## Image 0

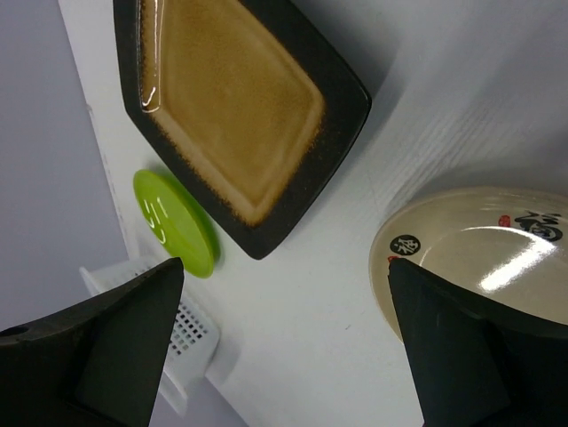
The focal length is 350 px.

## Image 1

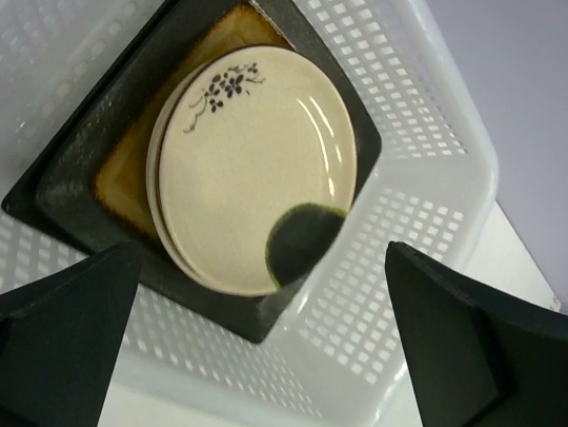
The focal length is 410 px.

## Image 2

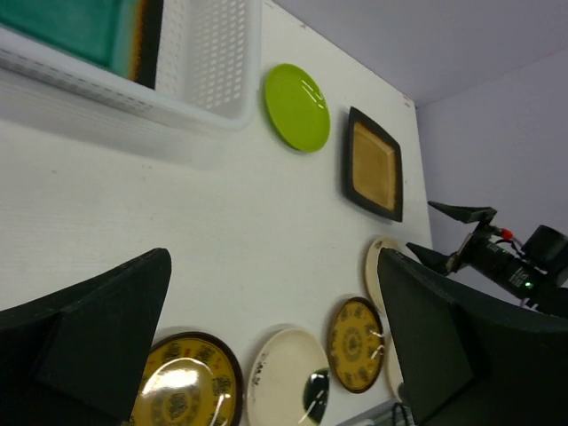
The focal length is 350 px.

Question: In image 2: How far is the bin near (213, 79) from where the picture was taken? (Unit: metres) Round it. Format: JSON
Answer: {"value_m": 0.41}

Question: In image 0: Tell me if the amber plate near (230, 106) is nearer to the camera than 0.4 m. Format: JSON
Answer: {"value": true}

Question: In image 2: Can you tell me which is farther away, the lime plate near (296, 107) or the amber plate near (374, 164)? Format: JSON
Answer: {"value": "amber plate"}

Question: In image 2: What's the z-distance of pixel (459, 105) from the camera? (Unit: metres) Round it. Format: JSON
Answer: {"value_m": 0.91}

